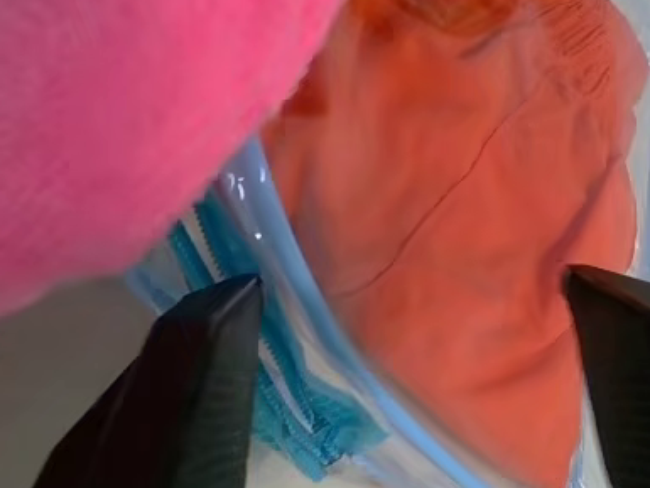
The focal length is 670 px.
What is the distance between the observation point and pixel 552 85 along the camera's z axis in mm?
214

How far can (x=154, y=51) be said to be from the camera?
2.54 inches

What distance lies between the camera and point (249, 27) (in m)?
0.071

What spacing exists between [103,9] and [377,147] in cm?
9.8

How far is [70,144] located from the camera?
2.51 inches

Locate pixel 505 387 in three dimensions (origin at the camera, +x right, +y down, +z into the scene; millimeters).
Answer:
(49, 39, 176)

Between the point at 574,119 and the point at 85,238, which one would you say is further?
the point at 574,119

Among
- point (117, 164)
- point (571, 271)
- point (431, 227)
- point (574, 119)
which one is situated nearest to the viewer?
point (117, 164)

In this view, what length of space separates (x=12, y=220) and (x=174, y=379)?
0.072 feet

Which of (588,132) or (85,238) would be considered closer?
(85,238)

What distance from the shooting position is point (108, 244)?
71 millimetres

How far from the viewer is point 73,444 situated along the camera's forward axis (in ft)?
0.221

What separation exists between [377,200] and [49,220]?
0.311 ft

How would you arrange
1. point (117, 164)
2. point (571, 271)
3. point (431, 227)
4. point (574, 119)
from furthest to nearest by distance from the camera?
1. point (574, 119)
2. point (431, 227)
3. point (571, 271)
4. point (117, 164)

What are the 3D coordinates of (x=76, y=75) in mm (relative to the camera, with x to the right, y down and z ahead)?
(-23, -15, 63)

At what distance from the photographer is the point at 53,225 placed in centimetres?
6.6

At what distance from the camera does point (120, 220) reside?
69 mm

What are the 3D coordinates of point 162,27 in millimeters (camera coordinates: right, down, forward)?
(-15, -21, 64)

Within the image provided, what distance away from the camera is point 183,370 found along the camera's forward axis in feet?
0.235

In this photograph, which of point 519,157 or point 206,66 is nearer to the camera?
point 206,66

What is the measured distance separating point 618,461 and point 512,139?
0.124 meters

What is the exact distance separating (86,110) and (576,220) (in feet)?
0.572

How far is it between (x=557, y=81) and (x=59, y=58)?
0.621 feet
